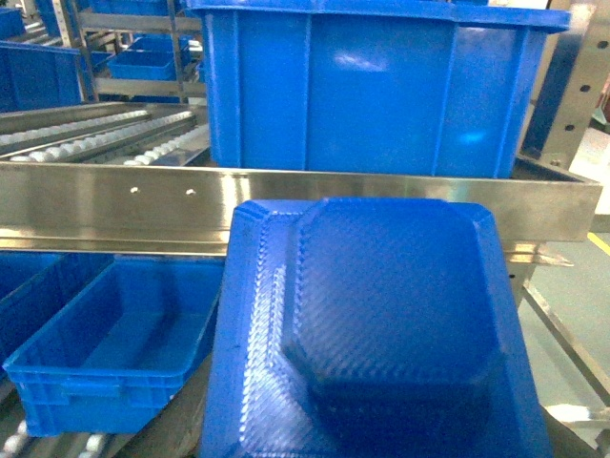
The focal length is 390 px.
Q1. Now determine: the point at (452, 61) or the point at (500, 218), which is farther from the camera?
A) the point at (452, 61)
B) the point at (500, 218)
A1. B) the point at (500, 218)

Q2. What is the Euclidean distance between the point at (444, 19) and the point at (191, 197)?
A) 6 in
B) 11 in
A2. B) 11 in

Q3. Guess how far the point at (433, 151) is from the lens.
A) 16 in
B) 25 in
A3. A) 16 in

